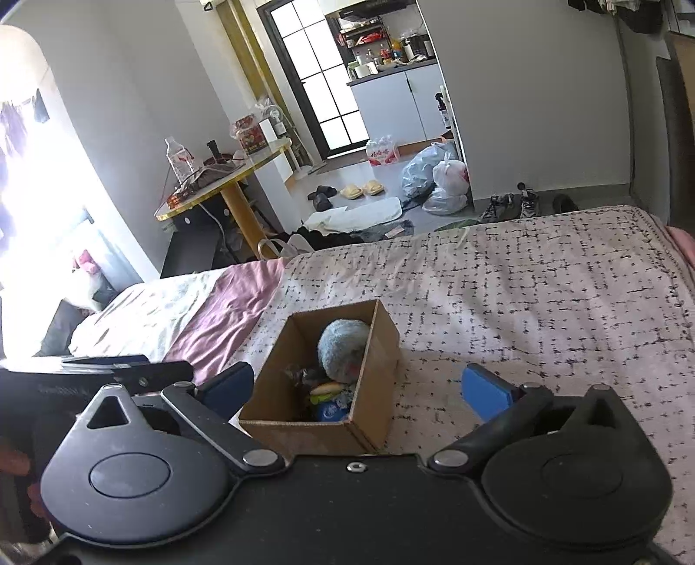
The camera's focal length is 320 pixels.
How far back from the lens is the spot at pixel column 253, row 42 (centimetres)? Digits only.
257.2
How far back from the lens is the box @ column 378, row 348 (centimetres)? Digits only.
40.6
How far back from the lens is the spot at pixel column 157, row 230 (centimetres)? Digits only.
159.4
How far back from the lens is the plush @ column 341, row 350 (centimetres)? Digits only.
42.2
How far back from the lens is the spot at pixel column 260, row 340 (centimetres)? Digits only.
65.6
